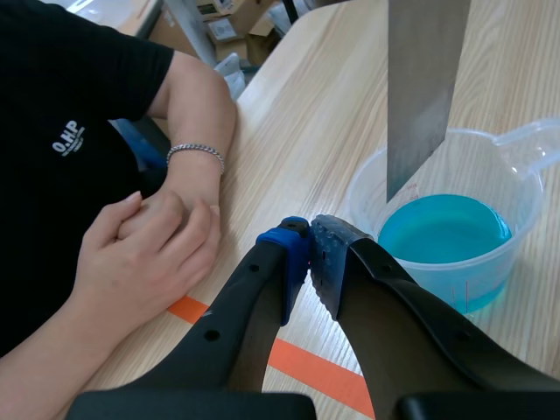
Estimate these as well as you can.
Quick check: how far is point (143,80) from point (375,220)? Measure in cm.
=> 39.5 centimeters
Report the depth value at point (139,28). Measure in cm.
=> 101.8 centimeters
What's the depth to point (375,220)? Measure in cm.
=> 23.1 centimeters
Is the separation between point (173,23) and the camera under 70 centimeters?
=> no
